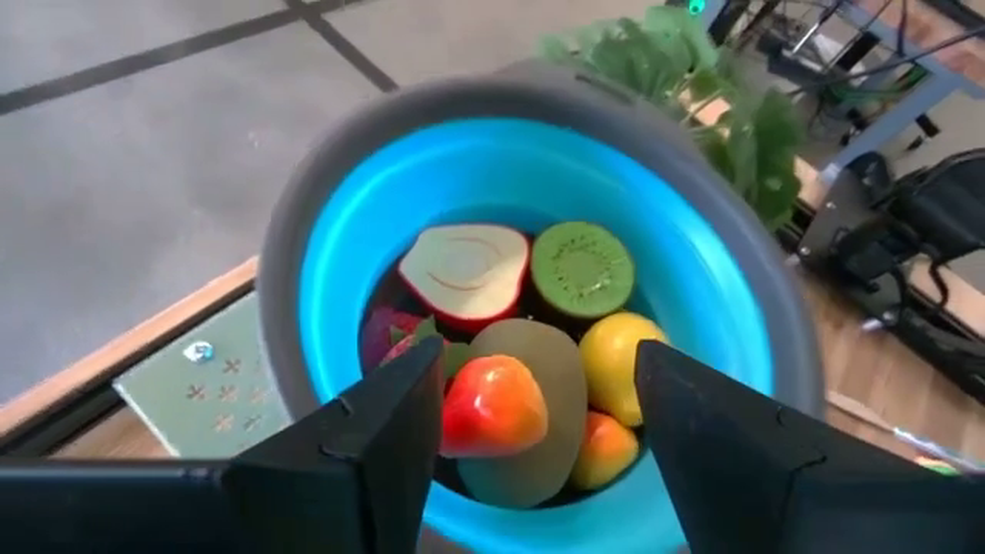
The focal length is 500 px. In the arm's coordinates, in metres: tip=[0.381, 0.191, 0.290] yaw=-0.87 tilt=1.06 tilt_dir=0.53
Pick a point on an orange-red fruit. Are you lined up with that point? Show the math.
Orange-red fruit: pixel (494, 410)
Spot straight below the gripper: (479, 450)
Gap right in the image ≈ 0.002 m
Gap up in the image ≈ 0.009 m
Image right, in the arm's axes = (cos(yaw), sin(yaw)) = (cos(-0.87), sin(-0.87)) = (0.645, -0.764)
Image up, in the arm's axes = (-sin(yaw), cos(yaw)) = (0.764, 0.645)
Move = gap right × image right + gap up × image up = 0.002 × (0.645, -0.764) + 0.009 × (0.764, 0.645) = (0.008, 0.004) m
Goal = tip + move = (0.381, 0.191) + (0.008, 0.004) = (0.389, 0.195) m
Length of the move = √(0.008² + 0.004²) = 0.009 m
Lined up (within 0.02 m)? 0.009 < 0.02, so yes
